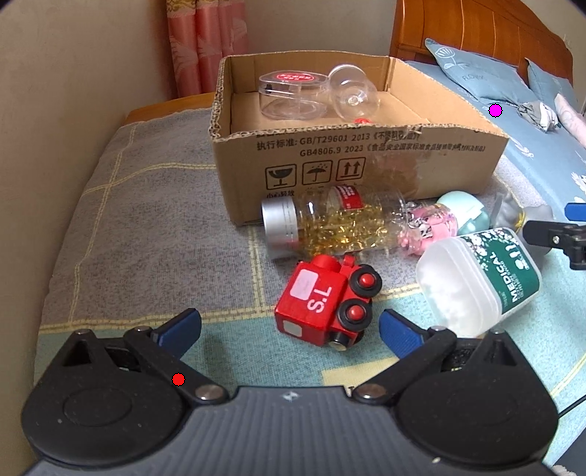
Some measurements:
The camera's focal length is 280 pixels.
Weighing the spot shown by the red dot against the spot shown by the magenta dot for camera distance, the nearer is the spot shown by the red dot.
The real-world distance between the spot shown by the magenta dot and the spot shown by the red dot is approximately 1.17 meters.
